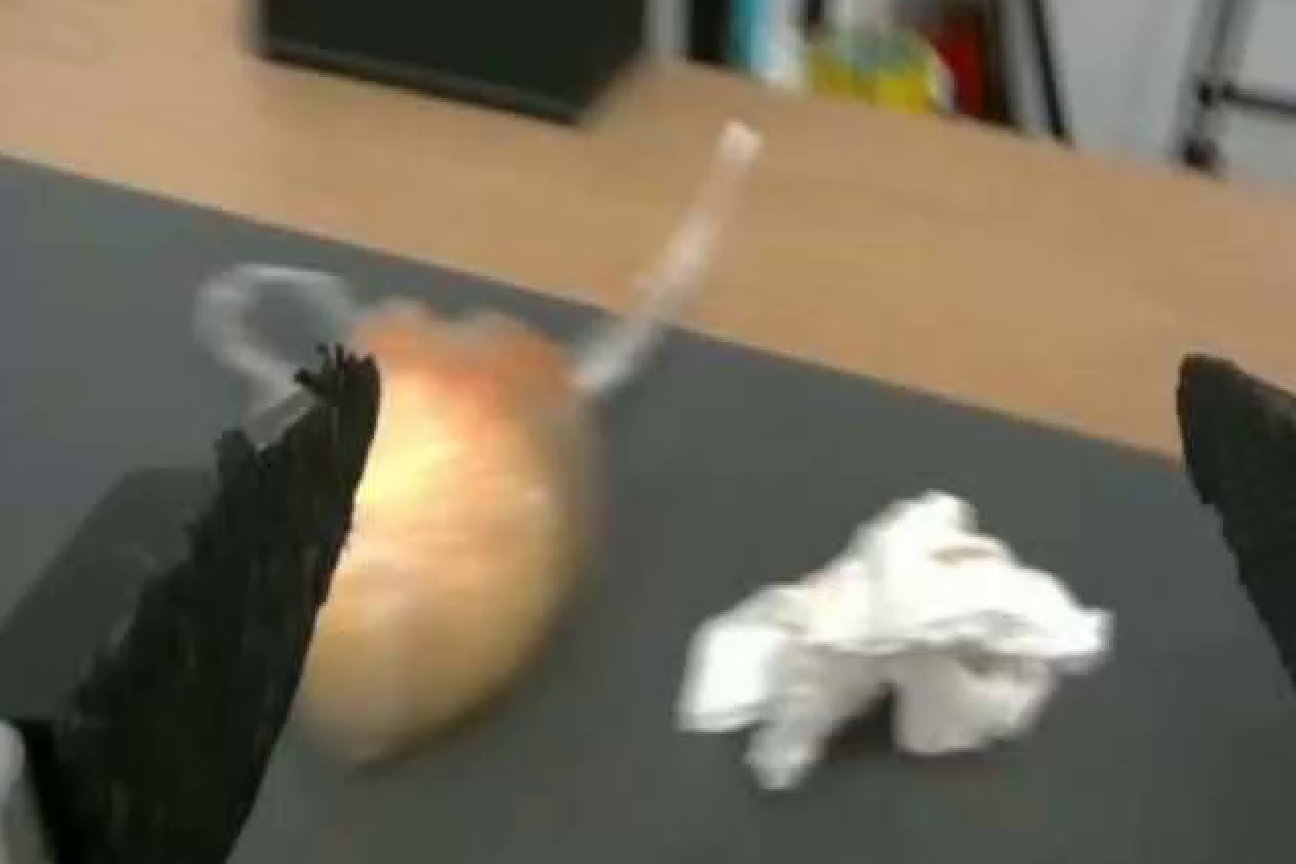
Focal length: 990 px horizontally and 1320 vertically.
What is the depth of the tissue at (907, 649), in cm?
21.7
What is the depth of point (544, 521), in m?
0.23
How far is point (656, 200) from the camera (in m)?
0.45
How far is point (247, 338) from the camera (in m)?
0.34
